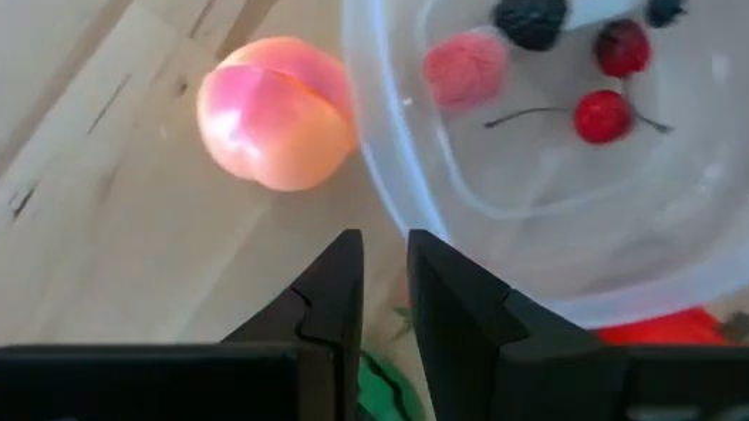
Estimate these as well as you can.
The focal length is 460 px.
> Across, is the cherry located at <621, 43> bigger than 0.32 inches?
Yep.
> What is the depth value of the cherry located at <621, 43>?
7 inches.
